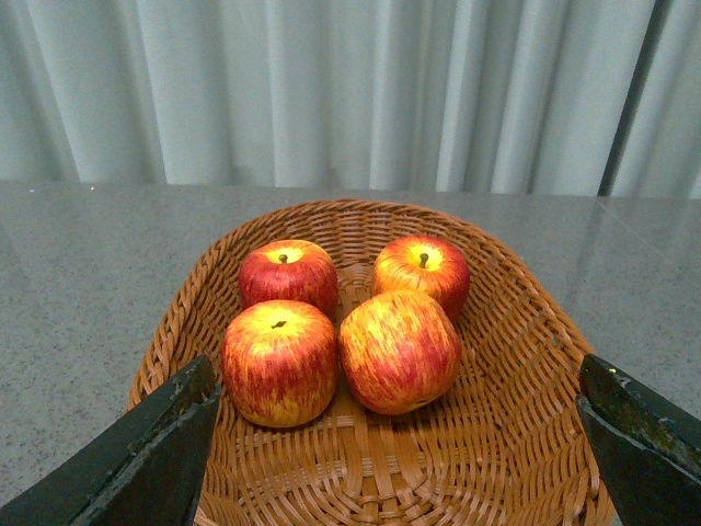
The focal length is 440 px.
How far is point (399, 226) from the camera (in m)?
0.409
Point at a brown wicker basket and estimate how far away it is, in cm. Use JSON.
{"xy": [495, 454], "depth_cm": 24.1}
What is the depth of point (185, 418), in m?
0.081
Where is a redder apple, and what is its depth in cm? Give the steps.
Location: (278, 345)
Opposite edges: (279, 300), (279, 426)
Size in the image = 426 - 300 = 126 px
Actual size ≈ 7.1 cm
Distance from the camera = focal length * actual size / size in the image = 440 * 7.1 / 126 = 24.8 cm
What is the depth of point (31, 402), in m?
0.285
